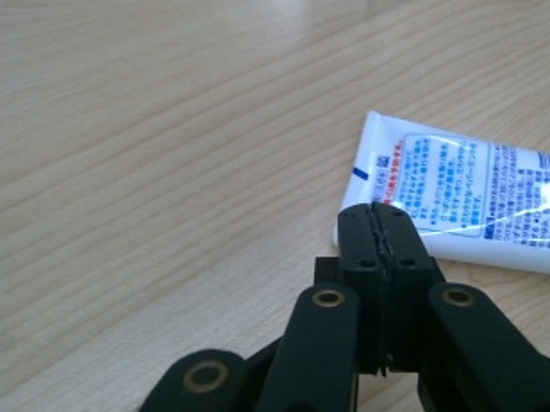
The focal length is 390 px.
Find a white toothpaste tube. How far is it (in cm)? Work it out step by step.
Location: (518, 209)
Opposite edges: (521, 267), (543, 154)
Size in the image = √((543 - 521)² + (267 - 154)²) = 115 px
True size ≈ 4.4 cm
Distance = focal length · true size / size in the image = 390 · 4.4 / 115 = 14.9 cm
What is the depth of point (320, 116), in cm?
17.2
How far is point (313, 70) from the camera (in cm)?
18.4
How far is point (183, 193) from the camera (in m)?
0.15
